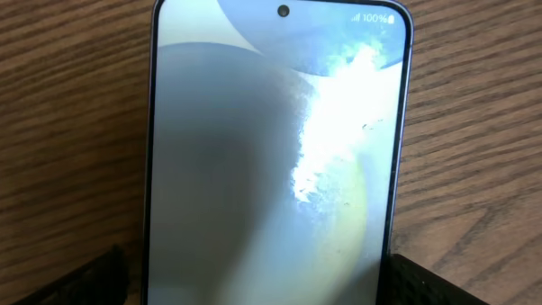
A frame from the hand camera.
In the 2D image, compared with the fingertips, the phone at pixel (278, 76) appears higher.
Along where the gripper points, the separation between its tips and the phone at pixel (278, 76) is 1.5 cm.
